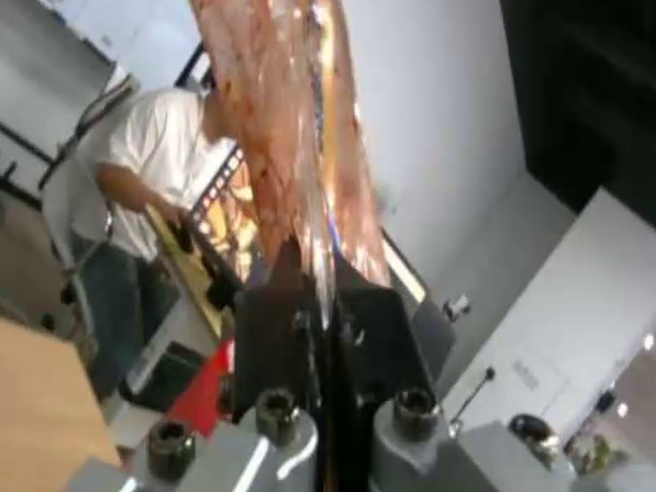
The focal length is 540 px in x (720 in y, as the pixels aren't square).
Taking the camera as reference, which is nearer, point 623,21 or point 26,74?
point 26,74

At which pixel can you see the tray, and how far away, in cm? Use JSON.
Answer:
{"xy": [274, 47], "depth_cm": 13.2}

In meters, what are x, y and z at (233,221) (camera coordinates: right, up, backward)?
(-0.251, 0.048, -1.396)

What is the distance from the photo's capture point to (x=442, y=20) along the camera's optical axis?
13.385ft

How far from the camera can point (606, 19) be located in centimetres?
446.5

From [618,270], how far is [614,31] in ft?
4.992

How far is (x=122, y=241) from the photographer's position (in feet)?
5.578

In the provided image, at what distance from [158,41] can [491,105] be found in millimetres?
3115

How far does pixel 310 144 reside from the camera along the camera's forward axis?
0.430 feet

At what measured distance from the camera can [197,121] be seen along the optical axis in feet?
6.651

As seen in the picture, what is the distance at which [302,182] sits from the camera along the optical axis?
0.424ft

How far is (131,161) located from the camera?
1792 millimetres

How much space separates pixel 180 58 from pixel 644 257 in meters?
4.089

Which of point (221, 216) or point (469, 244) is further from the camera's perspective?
point (469, 244)

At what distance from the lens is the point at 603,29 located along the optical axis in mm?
4443

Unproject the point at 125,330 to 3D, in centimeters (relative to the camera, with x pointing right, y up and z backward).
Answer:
(-67.3, -20.9, -170.5)

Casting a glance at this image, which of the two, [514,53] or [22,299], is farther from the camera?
[514,53]

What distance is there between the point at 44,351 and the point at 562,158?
5.685m
